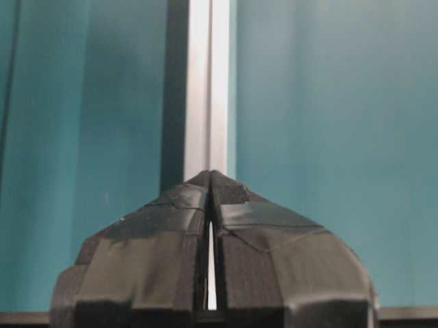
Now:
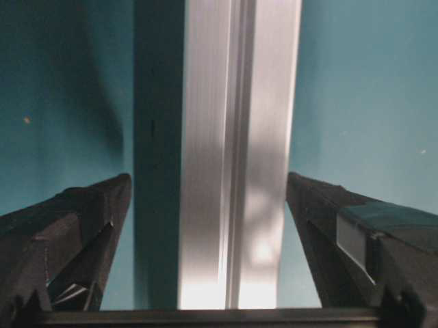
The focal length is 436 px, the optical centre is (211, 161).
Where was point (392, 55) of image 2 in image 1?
[281, 163]
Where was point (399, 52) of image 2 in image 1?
[284, 161]
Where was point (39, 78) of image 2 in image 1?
[119, 174]
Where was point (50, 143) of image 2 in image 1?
[121, 205]
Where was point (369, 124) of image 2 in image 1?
[274, 195]
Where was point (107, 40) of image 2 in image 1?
[151, 157]
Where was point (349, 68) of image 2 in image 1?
[262, 169]
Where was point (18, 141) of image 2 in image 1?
[105, 203]
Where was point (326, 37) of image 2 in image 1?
[250, 155]
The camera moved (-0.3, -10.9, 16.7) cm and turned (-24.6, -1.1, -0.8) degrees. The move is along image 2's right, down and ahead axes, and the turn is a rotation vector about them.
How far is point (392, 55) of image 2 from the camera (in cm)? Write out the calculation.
Same point in image 1: (281, 163)
Lens distortion: small
With the camera's turn undone = (281, 163) rotated by (24.6, 1.1, 0.8) degrees = (298, -35)
Disparity in x = 298 - 392 = -94 px
Pixels from centre = 298 - 211 = 87 px
Depth = (focal length · move right - pixels from centre · move ahead) / disparity = (436 · (-0.3) - 87 · 16.7) / (-94) = (-130.8 - 1452.9) / (-94) = -1583.7 / (-94) = 16.8 cm
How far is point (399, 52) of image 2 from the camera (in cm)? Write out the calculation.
Same point in image 1: (284, 161)
Lens distortion: small
With the camera's turn undone = (284, 161) rotated by (24.6, 1.1, 0.8) degrees = (302, -38)
Disparity in x = 302 - 399 = -97 px
Pixels from centre = 302 - 211 = 91 px
Depth = (focal length · move right - pixels from centre · move ahead) / disparity = (436 · (-0.3) - 91 · 16.7) / (-97) = (-130.8 - 1519.7) / (-97) = -1650.5 / (-97) = 17.0 cm
